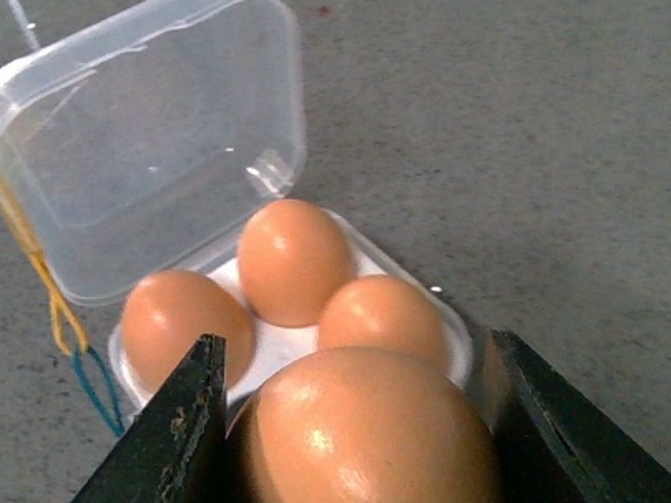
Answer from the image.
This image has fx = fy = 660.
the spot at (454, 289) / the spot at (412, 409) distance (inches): 8
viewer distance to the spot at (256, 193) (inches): 10
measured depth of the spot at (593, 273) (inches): 11
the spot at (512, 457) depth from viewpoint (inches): 3
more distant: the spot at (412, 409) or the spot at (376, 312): spot at (376, 312)
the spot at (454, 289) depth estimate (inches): 11
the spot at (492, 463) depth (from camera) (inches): 4
